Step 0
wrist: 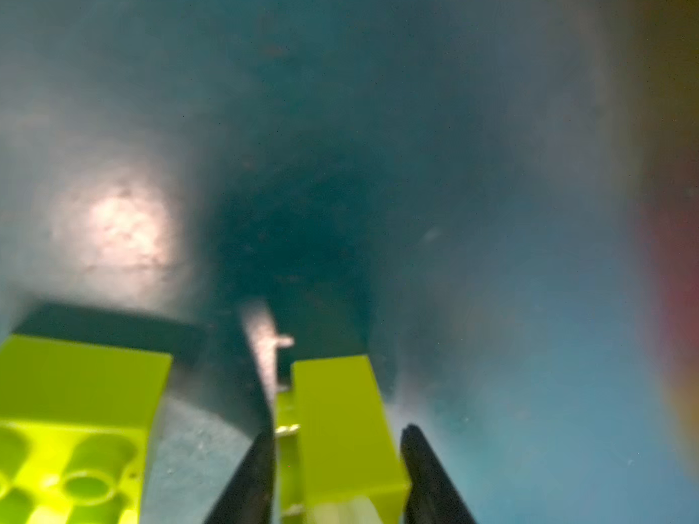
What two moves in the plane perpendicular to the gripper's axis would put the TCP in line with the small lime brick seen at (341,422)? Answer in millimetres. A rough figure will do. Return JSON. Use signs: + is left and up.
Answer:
{"left_mm": -2, "up_mm": 23}
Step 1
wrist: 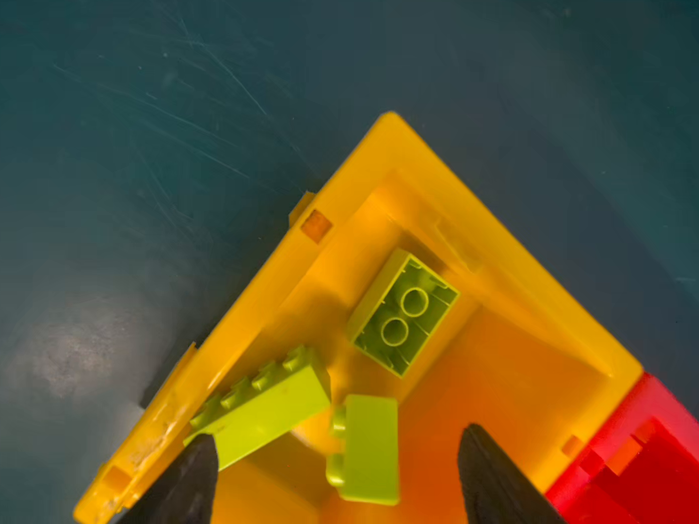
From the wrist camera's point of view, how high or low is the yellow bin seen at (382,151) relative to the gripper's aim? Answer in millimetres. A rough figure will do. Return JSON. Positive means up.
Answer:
{"up_mm": 67}
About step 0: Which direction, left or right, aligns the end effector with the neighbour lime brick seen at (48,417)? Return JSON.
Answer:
{"estimate": "left"}
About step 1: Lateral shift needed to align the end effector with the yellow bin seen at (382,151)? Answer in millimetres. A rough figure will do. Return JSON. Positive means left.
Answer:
{"left_mm": -15}
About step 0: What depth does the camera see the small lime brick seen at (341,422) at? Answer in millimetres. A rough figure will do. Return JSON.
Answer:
{"estimate_mm": 72}
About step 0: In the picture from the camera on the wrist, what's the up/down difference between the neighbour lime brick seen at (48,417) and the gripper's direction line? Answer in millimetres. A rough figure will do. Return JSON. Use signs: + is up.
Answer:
{"up_mm": 37}
